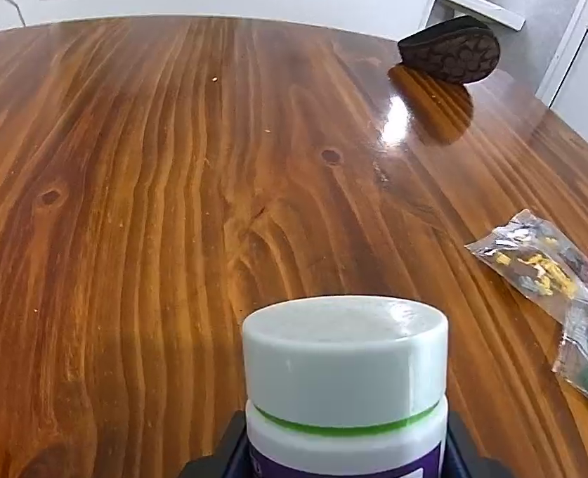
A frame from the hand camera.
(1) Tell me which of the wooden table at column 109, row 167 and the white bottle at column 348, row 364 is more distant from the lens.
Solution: the wooden table
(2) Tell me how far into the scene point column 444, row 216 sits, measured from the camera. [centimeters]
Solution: 29.4 centimeters
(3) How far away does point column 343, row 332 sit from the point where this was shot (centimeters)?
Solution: 8.2 centimeters
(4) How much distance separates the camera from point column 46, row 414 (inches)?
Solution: 5.8 inches
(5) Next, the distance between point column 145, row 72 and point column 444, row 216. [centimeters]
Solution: 32.5 centimeters
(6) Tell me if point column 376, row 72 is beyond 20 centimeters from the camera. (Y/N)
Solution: Y
